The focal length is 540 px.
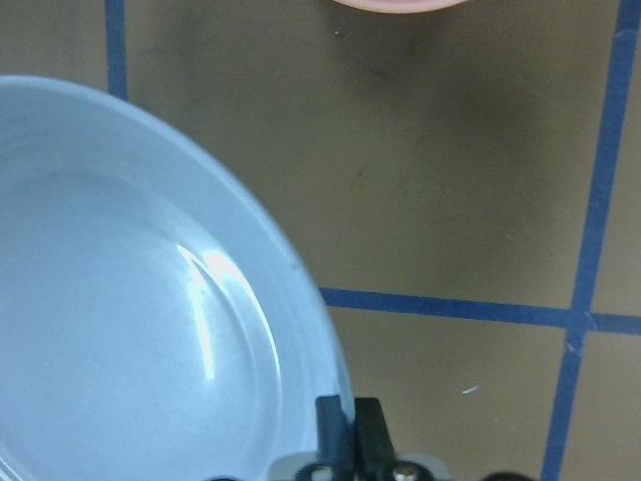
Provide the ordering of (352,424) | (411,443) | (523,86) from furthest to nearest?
1. (411,443)
2. (523,86)
3. (352,424)

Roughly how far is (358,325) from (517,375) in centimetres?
8.6

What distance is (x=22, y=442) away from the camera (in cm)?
18.9

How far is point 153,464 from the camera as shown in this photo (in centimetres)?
18.0

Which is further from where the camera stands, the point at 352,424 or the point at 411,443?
the point at 411,443

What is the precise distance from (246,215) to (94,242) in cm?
5.0

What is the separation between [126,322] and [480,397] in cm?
19.5

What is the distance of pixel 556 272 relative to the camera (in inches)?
10.50

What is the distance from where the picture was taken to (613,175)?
0.831 ft

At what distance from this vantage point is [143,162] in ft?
0.505

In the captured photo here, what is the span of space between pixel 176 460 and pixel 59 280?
2.80 inches

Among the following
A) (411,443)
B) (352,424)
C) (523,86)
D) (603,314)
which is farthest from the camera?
(411,443)

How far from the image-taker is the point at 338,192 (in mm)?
267

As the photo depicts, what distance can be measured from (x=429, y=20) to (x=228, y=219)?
151 millimetres

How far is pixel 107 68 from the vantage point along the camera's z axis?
26.7cm

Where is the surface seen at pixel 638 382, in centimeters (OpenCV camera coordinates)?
(16.2, 7.3, 27.6)

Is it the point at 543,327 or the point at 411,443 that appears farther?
the point at 411,443

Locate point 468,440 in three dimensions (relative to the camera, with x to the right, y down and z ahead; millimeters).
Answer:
(80, 108, 292)

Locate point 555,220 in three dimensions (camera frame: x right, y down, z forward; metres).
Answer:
(0.113, -0.010, 0.261)

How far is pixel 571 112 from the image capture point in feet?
0.816

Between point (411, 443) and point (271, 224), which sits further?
point (411, 443)

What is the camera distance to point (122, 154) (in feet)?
0.501

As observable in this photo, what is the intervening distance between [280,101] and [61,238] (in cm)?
13.3
